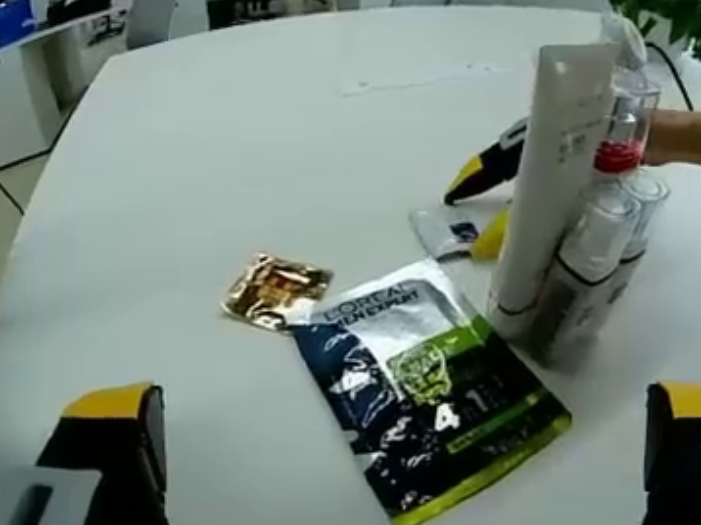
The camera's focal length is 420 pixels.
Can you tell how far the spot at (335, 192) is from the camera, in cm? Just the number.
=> 37.8
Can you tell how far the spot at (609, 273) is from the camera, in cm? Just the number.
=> 17.7
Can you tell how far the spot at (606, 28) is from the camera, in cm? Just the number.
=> 20.0
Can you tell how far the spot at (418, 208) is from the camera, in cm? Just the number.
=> 35.6
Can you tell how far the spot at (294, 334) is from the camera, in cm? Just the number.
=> 26.6
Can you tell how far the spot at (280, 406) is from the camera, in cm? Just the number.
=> 23.2
